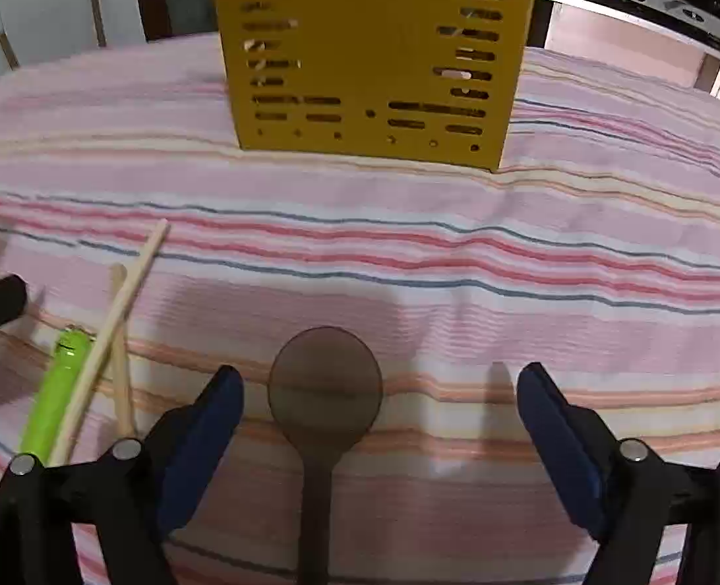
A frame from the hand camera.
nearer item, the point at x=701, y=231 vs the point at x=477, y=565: point at x=477, y=565
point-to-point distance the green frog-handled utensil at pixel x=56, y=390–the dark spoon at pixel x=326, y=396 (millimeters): 106
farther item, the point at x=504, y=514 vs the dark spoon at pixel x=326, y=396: dark spoon at pixel x=326, y=396
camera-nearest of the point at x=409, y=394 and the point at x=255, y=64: point at x=409, y=394
